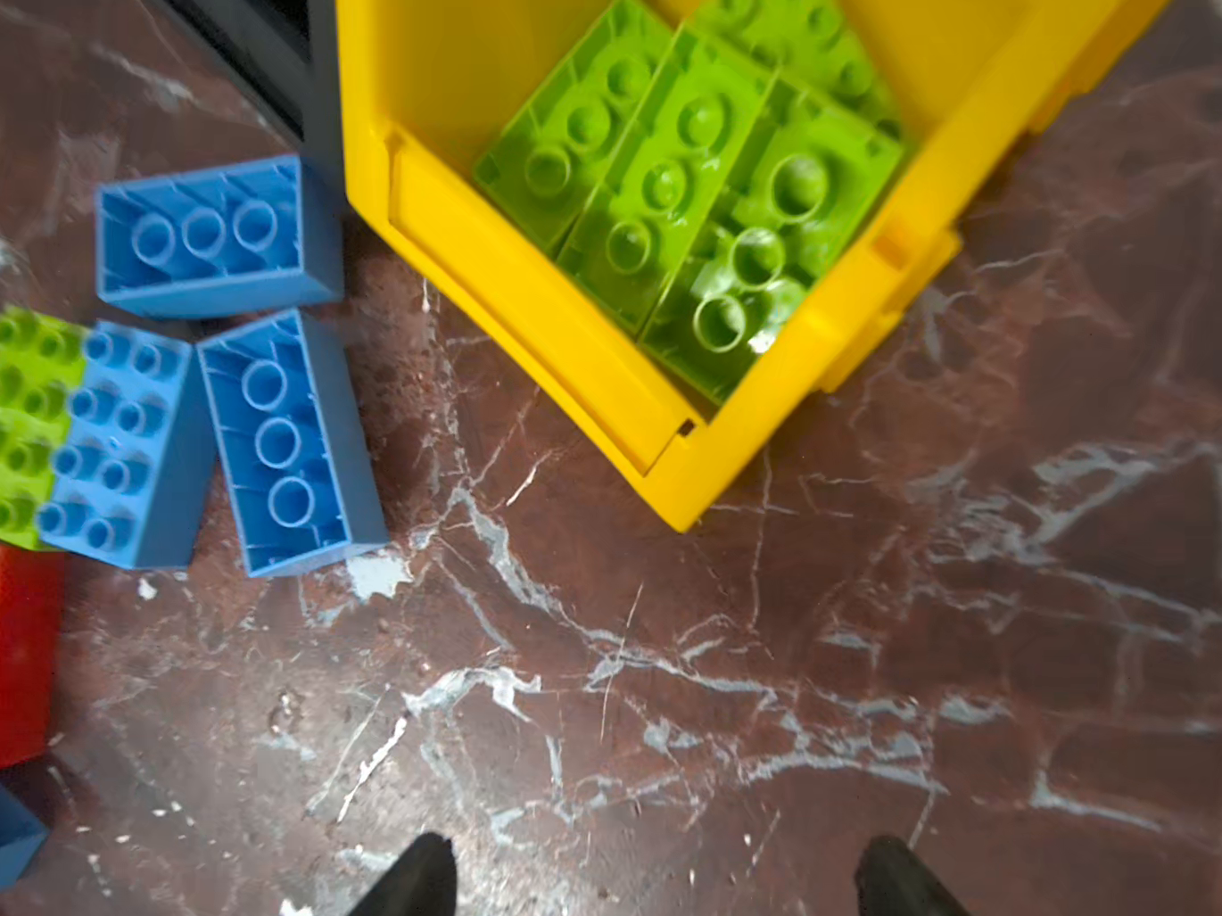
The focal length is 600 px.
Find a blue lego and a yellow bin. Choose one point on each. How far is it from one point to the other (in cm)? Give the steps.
Blue lego: at (221, 240), depth ≈ 17.2 cm
Yellow bin: at (1030, 32), depth ≈ 9.6 cm
Gap in the image plane ≈ 18.3 cm
Depth gap = 17.2 - 9.6 = 7.6 cm
Total distance = √(gap in the image plane² + depth gap²) = √(18.3² + 7.6²) = 19.8 cm
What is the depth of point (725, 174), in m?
0.147
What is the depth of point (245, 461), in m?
0.170
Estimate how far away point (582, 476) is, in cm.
18.0
